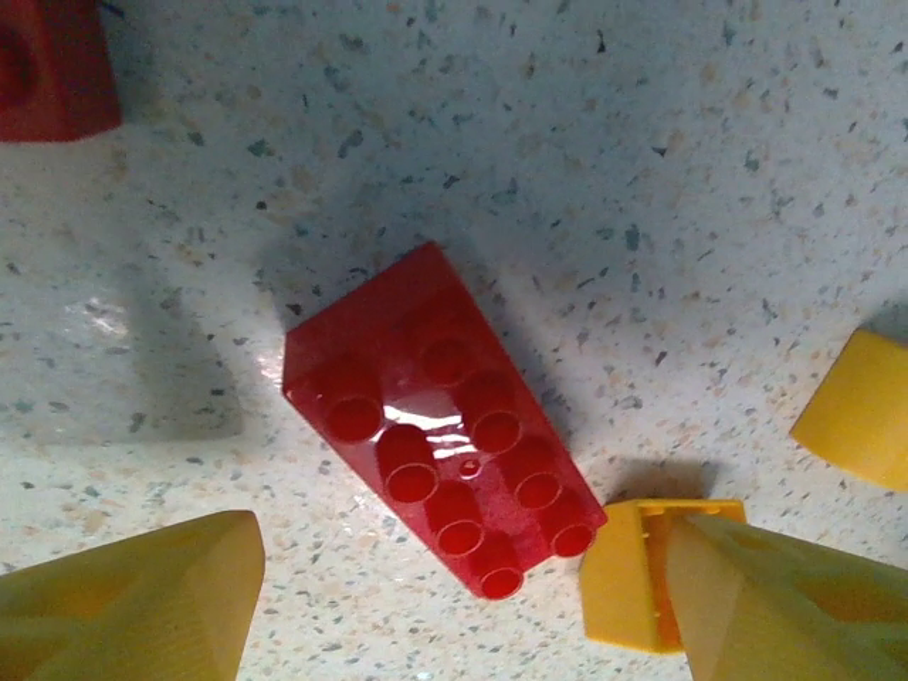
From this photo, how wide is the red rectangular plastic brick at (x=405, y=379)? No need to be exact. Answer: 3cm
